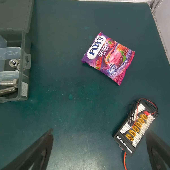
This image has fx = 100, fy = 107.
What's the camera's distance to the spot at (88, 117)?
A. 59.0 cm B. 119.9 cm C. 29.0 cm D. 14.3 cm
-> C
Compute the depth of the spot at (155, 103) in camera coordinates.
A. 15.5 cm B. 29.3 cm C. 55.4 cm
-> B
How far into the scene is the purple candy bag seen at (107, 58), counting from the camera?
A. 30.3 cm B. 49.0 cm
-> A
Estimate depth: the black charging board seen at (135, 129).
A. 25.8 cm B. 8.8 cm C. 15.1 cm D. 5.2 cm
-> A
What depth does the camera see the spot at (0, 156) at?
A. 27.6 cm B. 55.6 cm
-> A
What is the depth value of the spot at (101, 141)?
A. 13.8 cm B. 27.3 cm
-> B
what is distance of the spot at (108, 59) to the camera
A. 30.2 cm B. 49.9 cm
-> A
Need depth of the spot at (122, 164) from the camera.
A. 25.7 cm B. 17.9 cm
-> A
